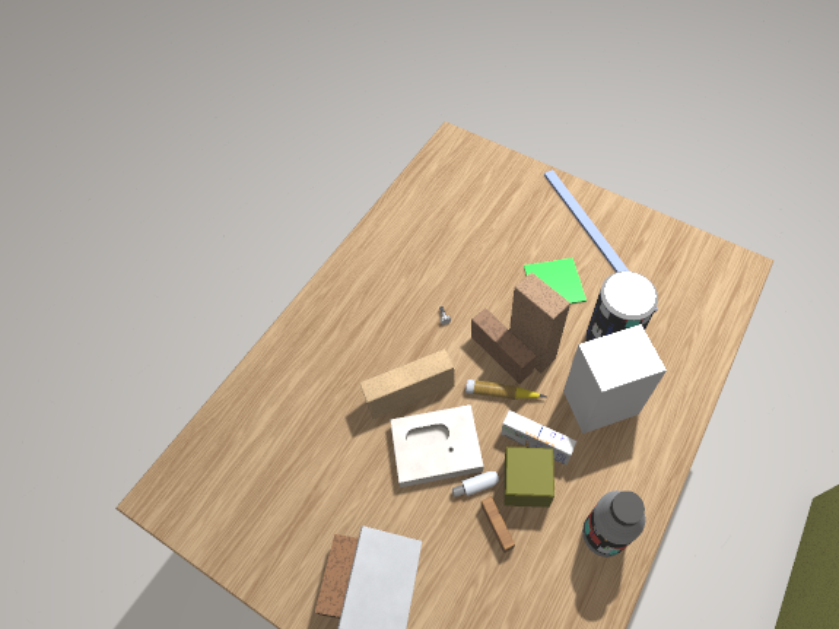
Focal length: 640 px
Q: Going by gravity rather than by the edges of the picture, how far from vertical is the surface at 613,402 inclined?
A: 0 deg.
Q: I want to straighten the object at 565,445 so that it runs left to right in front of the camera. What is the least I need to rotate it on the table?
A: 28 deg.
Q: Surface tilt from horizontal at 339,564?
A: 0 deg.
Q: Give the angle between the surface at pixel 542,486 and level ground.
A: 1 deg.
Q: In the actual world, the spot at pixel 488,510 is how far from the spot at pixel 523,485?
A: 5 centimetres.
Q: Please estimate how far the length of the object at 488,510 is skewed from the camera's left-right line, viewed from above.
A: 66 deg.
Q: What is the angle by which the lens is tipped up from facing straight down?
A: 29 deg.
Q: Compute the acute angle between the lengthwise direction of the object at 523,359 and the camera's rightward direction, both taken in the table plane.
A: 50 deg.
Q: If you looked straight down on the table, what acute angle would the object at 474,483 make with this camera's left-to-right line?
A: 18 deg.
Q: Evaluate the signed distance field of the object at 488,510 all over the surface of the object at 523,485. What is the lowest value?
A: 1 centimetre.
